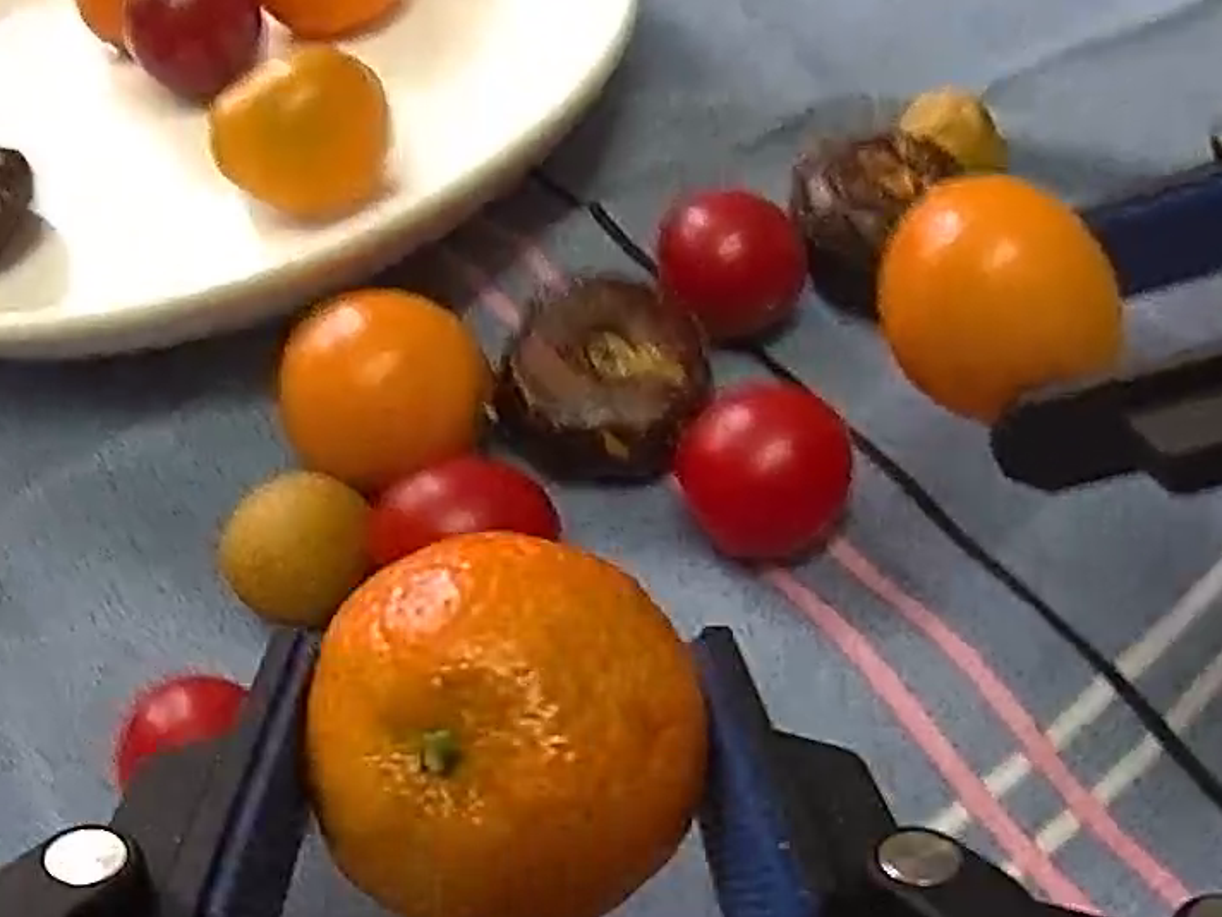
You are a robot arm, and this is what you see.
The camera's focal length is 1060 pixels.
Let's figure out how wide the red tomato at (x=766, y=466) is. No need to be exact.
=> 3 cm
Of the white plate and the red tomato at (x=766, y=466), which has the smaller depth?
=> the red tomato
